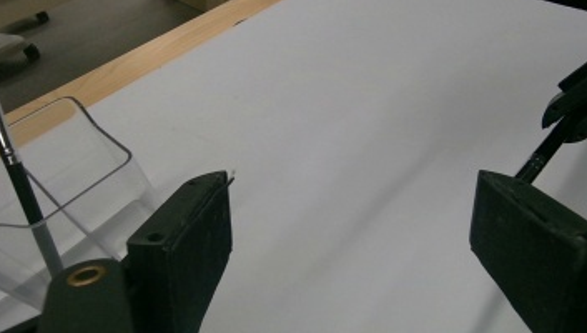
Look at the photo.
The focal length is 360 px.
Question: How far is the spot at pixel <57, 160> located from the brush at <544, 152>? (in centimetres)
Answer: 28.0 cm

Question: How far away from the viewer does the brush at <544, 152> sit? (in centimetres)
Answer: 17.7 cm

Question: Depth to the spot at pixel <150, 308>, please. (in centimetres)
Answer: 6.9 cm

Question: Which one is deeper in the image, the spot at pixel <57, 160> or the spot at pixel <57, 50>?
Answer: the spot at pixel <57, 50>

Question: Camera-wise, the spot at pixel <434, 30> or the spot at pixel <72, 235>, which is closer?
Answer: the spot at pixel <72, 235>

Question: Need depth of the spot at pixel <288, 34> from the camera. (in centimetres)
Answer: 43.8 cm

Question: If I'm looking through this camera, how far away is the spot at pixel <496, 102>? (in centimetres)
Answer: 33.1 cm

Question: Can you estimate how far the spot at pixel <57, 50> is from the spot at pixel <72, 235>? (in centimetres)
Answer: 180.4 cm

